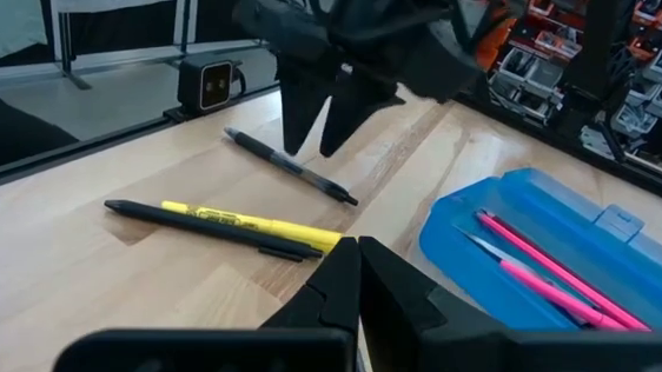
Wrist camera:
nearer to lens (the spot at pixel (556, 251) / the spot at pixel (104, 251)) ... The spot at pixel (104, 251).
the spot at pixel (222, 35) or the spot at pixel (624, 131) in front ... The spot at pixel (624, 131).
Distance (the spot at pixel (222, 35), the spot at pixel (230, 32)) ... 3 in.
